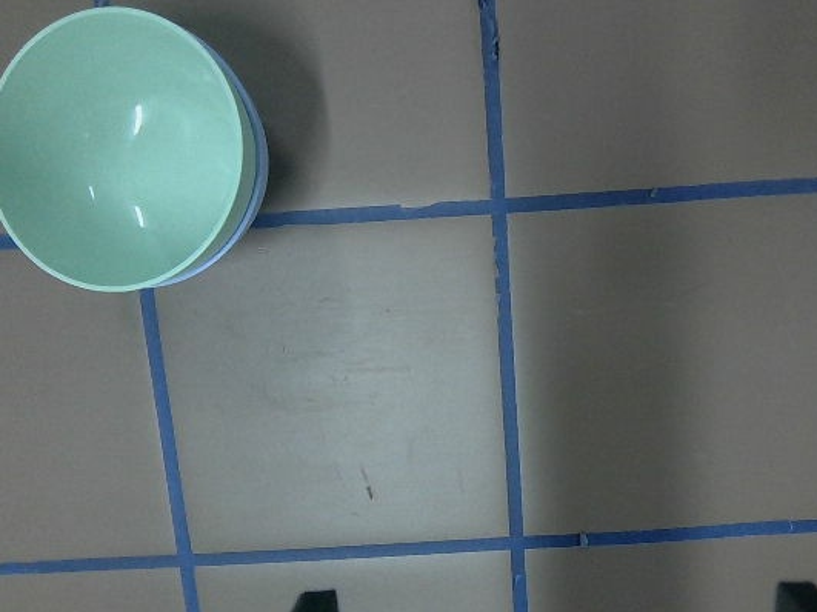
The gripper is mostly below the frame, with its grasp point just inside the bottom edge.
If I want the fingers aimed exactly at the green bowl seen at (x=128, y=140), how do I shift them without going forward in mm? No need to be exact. 244 to the left / 153 up
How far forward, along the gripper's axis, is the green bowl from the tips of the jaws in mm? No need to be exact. 300
